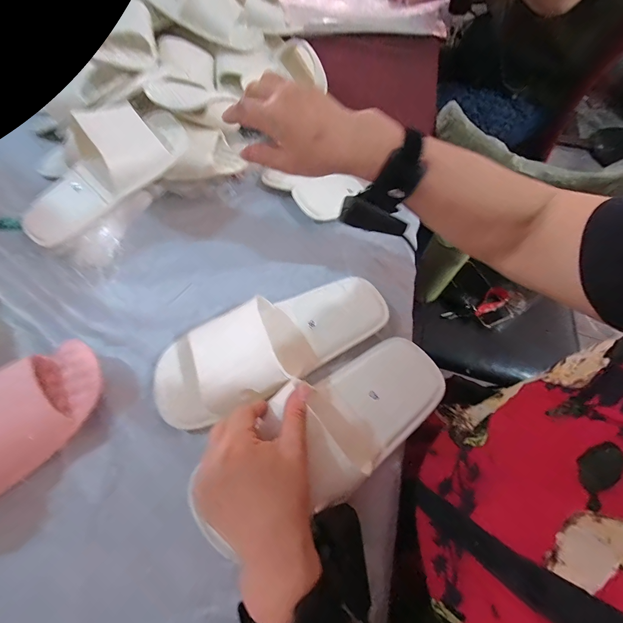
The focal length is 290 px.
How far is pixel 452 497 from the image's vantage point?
251 mm

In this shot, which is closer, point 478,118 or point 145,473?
point 145,473

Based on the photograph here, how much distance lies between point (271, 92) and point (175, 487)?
0.390 m

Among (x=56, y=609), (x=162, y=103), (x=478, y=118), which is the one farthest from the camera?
(x=478, y=118)

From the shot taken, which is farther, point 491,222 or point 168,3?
point 168,3

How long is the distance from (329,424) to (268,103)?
310mm

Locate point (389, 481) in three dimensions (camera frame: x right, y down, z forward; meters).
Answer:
(0.078, 0.171, 0.295)

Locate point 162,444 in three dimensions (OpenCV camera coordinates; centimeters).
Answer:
(-15.5, 13.8, 30.6)

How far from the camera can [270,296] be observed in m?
0.402

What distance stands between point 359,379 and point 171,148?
0.407 metres

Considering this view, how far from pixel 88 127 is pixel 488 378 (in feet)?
2.650

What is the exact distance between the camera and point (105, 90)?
0.457 meters

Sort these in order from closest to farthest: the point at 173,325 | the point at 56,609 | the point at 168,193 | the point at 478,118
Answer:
the point at 56,609 → the point at 173,325 → the point at 168,193 → the point at 478,118

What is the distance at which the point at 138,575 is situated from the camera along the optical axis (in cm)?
26.1

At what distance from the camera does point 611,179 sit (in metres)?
0.531

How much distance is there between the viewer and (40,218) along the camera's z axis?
382 millimetres

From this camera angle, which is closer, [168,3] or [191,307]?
[191,307]

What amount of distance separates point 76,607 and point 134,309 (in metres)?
0.284

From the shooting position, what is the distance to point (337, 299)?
1.219ft

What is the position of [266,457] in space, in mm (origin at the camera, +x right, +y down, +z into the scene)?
(-33, 109, 218)

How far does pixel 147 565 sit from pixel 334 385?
23.3 centimetres

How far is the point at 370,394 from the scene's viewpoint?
31.8cm

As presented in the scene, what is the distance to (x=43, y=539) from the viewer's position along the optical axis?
26.2 cm
